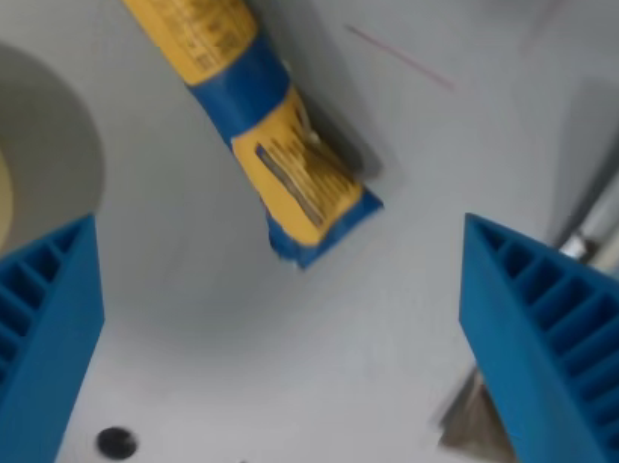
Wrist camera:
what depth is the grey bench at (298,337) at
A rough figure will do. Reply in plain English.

In camera coordinates, the grey bench at (298,337) has a depth of 0.37 meters.

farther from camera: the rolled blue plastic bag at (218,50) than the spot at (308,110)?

nope

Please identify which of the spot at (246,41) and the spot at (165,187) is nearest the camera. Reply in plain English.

Of the spot at (246,41) and the spot at (165,187), the shallower in depth is the spot at (246,41).

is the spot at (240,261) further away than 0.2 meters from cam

yep

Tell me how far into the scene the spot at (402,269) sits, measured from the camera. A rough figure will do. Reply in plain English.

From the lens, the spot at (402,269) is about 0.36 meters away.

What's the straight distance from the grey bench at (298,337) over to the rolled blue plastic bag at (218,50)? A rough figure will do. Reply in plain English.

Straight-line distance, the grey bench at (298,337) to the rolled blue plastic bag at (218,50): 0.13 meters.

